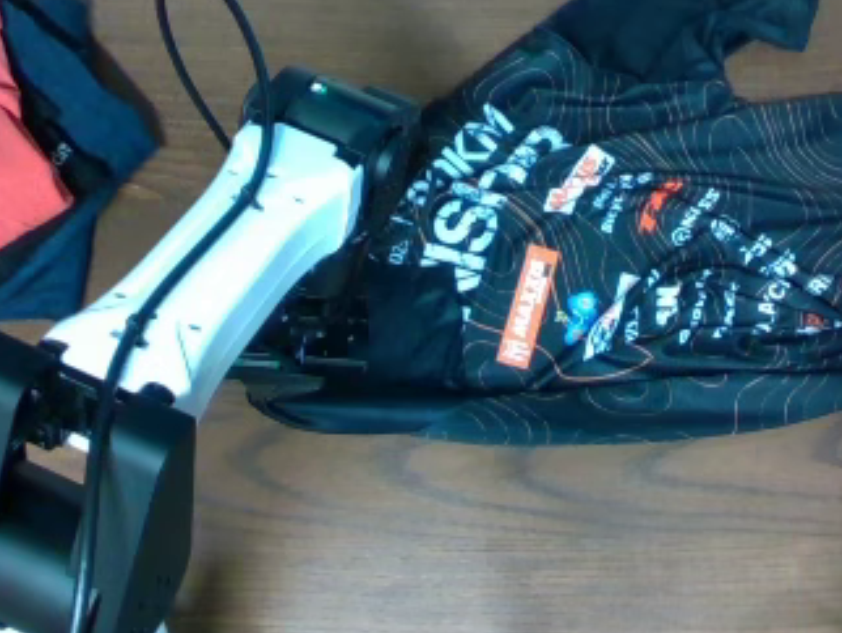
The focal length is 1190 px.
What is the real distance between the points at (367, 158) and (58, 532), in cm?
22.7
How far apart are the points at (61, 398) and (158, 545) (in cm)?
7.0
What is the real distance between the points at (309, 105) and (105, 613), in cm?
26.5
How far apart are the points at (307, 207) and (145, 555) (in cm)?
17.6
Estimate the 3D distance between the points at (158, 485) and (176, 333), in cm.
6.8
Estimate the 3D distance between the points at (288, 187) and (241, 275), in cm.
6.0
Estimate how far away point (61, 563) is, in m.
0.468
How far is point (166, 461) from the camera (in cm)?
44.0
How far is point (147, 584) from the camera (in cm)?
47.7
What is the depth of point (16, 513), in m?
0.477
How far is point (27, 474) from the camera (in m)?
0.494
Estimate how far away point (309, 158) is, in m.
0.573
